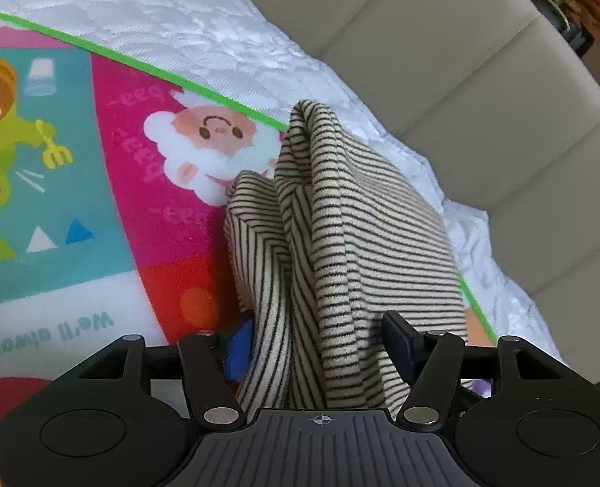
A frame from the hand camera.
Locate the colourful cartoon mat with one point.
(48, 190)
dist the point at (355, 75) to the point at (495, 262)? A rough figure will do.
38 cm
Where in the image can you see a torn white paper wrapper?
no torn white paper wrapper in view
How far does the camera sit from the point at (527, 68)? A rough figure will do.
35 cm
